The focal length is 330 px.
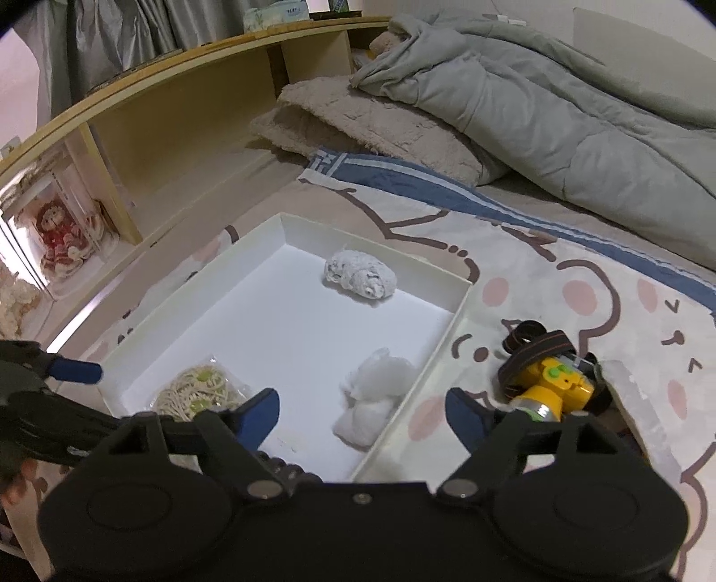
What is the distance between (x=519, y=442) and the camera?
0.073 m

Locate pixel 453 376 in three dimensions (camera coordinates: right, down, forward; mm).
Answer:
(84, 61, 305)

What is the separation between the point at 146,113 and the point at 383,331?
76.0 centimetres

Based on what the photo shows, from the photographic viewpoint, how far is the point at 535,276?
362 millimetres

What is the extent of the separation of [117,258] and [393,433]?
21.63 inches

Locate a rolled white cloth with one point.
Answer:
[360, 273]

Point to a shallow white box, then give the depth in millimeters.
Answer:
(456, 318), 296 millimeters

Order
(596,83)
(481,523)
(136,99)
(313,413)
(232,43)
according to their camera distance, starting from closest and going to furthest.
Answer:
(481,523)
(313,413)
(232,43)
(596,83)
(136,99)

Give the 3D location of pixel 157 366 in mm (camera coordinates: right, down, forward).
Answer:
(-236, 62, 323)

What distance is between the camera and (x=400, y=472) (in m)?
0.248

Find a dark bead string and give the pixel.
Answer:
(286, 468)

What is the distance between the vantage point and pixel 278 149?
659mm

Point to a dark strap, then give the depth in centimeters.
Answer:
[535, 355], 25.3 centimeters

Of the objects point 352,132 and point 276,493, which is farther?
point 352,132

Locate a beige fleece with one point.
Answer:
[358, 120]

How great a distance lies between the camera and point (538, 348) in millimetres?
257

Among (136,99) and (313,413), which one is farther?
(136,99)

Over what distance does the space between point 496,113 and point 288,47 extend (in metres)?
0.718

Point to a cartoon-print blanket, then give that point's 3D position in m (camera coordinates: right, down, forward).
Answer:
[581,295], at (0.248, -0.019, 0.325)

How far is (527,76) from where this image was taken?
0.470 metres

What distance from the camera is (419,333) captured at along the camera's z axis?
1.126 feet

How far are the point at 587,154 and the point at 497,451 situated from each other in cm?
57.1

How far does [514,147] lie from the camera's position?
1.501 feet
